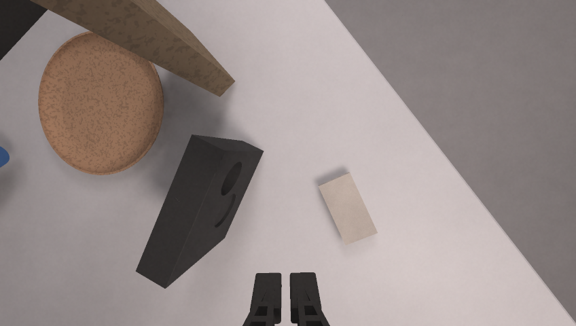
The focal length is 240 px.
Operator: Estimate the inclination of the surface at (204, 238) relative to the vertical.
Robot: 0 degrees
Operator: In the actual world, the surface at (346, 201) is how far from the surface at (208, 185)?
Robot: 133mm
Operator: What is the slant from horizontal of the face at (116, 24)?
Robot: 90 degrees
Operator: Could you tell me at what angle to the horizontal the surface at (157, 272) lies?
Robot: 0 degrees
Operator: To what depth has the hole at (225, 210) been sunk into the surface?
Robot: 3mm
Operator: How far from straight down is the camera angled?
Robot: 9 degrees
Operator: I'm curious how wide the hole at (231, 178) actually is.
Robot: 30mm
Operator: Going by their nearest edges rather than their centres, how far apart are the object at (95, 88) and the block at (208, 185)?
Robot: 84mm
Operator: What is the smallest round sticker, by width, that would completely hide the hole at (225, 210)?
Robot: 34mm
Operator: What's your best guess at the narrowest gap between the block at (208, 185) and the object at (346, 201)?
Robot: 66mm
